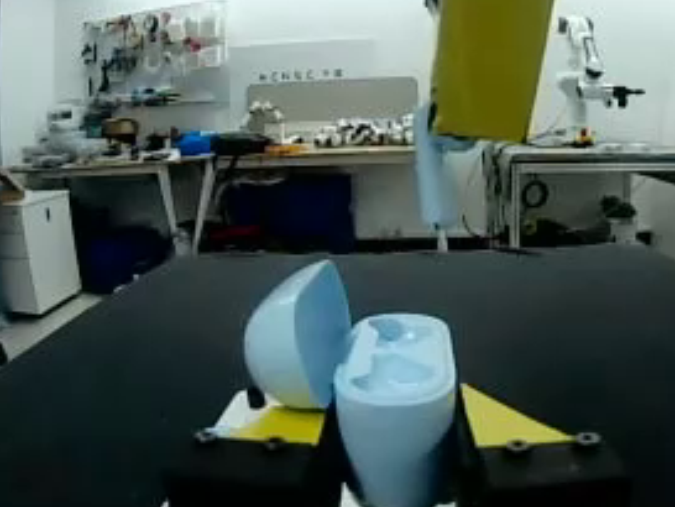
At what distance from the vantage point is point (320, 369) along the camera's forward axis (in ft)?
0.31

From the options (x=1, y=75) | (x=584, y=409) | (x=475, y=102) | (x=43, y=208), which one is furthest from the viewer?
(x=1, y=75)

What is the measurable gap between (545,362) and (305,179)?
260.8cm

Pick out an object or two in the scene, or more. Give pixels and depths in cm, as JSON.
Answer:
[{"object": "case", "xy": [391, 411], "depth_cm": 8.6}]

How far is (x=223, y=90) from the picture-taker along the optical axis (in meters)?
3.15

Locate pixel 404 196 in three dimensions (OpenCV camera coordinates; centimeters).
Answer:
(40.5, -34.5, 314.9)

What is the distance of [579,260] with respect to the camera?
606mm

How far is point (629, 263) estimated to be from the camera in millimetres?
576

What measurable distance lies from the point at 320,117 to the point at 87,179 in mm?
1650

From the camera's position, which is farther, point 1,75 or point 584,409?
point 1,75

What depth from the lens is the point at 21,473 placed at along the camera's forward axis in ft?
0.86

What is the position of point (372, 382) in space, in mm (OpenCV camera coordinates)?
(6, 24, 94)

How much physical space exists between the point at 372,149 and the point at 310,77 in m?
0.79

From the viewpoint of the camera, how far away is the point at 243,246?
2898 mm

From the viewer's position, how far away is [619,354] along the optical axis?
0.37 meters

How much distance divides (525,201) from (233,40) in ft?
6.68

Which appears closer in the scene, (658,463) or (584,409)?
(658,463)

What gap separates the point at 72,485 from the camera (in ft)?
0.85
